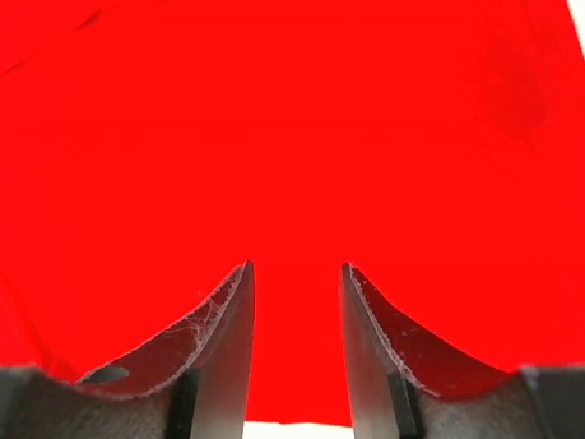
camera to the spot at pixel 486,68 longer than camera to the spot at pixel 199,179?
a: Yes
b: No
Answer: b: No
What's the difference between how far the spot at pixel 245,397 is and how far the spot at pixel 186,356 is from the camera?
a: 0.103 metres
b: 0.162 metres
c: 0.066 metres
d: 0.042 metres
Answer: d: 0.042 metres
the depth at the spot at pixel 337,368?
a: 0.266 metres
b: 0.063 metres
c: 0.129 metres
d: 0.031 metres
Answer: a: 0.266 metres
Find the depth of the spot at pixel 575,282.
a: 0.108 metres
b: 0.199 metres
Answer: b: 0.199 metres
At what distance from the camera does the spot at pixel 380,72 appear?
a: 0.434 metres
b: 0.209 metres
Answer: b: 0.209 metres
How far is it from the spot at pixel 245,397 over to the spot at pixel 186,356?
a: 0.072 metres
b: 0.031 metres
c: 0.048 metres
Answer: c: 0.048 metres
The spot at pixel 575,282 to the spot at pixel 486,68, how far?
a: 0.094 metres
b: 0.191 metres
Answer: a: 0.094 metres
